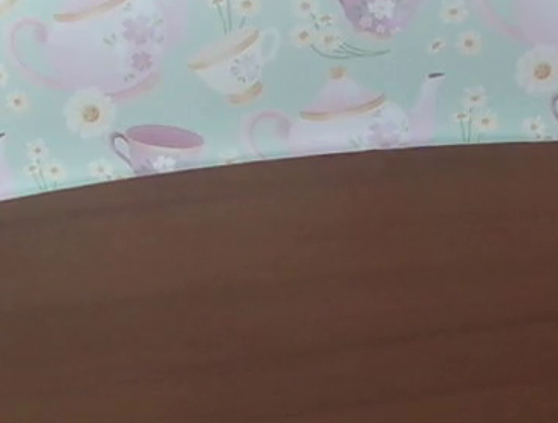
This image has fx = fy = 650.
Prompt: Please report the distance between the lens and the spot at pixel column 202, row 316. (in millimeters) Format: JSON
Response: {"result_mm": 301}

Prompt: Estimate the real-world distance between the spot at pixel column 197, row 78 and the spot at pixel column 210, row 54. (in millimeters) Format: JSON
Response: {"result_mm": 20}

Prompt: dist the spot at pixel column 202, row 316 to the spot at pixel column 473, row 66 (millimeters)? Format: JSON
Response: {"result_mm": 262}

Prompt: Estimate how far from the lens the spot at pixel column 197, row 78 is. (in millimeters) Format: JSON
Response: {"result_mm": 438}

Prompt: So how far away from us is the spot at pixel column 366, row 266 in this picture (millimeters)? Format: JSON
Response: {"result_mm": 318}

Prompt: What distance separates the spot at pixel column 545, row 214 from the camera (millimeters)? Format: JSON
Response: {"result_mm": 337}

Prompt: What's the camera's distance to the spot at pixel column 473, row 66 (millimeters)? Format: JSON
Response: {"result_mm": 430}

